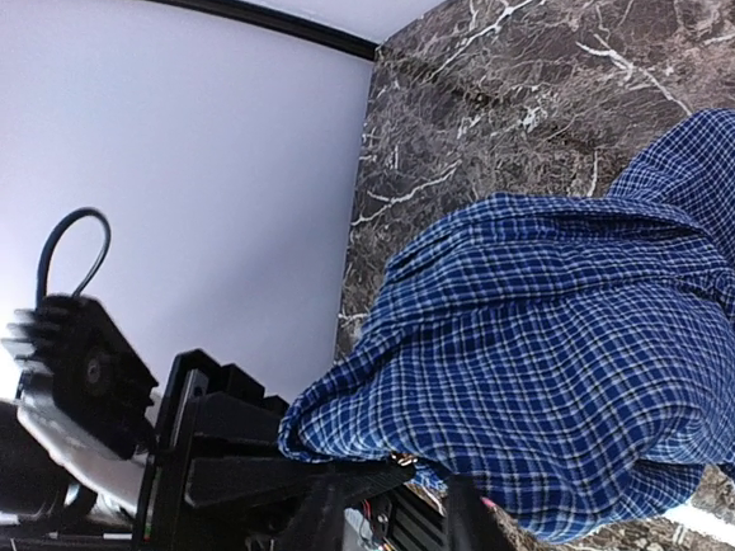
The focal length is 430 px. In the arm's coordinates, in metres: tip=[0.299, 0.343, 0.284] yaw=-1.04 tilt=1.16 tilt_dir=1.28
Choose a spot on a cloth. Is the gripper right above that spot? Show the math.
Cloth: pixel (673, 337)
Going straight down, the gripper lands at: (723, 404)
Gap right in the image ≈ 0.034 m, ignoring height (the point only appears left of the landing spot because of the viewpoint)
Gap up in the image ≈ 0.037 m
Image right, in the arm's axes = (cos(yaw), sin(yaw)) = (cos(-1.04), sin(-1.04)) = (0.506, -0.862)
Image up, in the arm's axes = (-sin(yaw), cos(yaw)) = (0.862, 0.506)
Move = gap right × image right + gap up × image up = 0.034 × (0.506, -0.862) + 0.037 × (0.862, 0.506) = (0.049, -0.011) m
New position = tip + move = (0.299, 0.343) + (0.049, -0.011) = (0.348, 0.332) m
Distance to move = √(0.049² + (-0.011)²) = 0.050 m
Lined up (within 0.02 m)? 0.050 ≥ 0.02, so no
